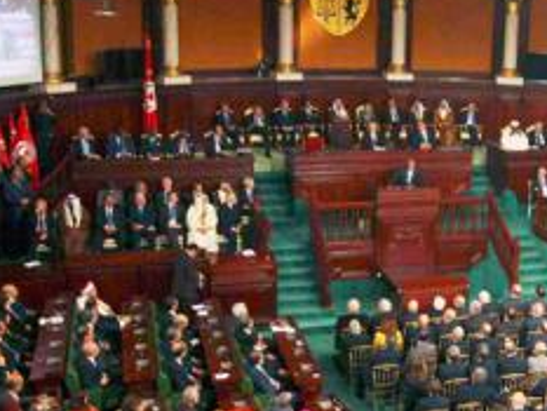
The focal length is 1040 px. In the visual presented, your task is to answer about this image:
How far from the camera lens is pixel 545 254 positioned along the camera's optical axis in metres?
20.4

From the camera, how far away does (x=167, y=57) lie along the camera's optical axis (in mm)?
23610

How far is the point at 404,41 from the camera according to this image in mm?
25219

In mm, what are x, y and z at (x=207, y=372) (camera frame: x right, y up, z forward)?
(-878, -2301, 14492)

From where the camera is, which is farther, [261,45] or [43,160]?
[261,45]

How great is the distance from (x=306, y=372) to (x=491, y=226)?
7660 millimetres

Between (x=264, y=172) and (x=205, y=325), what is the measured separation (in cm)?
695

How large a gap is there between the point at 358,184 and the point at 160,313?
6.34 m

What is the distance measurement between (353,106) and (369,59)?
1625mm

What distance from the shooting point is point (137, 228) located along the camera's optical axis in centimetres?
1878

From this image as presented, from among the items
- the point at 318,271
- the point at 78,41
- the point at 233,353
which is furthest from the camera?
the point at 78,41

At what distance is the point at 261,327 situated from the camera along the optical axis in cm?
1613

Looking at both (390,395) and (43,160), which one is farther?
(43,160)

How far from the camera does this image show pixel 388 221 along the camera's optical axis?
1974 cm

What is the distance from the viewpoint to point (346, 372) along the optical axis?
632 inches

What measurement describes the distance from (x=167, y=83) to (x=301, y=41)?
378 cm

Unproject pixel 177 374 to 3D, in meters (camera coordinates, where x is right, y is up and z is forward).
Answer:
(-1.24, -2.24, 13.99)

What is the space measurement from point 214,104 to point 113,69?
234cm

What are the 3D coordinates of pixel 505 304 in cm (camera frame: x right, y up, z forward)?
(378, -160, 1654)

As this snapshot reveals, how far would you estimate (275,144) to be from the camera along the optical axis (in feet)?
76.8

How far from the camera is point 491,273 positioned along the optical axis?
20.1 metres

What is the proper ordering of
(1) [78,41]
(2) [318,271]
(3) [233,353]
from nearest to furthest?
(3) [233,353] < (2) [318,271] < (1) [78,41]
